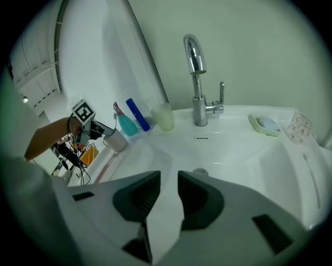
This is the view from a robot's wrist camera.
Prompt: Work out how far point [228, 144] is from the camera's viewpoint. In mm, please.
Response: In this image, the depth of point [228, 144] is roughly 238 mm.

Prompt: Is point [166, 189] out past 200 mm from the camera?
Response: yes

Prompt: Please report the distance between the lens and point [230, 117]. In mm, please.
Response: Point [230, 117] sits 264 mm from the camera.

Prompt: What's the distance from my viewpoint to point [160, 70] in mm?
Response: In camera coordinates, point [160, 70] has a depth of 374 mm.

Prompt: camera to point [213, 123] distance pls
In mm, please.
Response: In this image, the depth of point [213, 123] is roughly 277 mm.

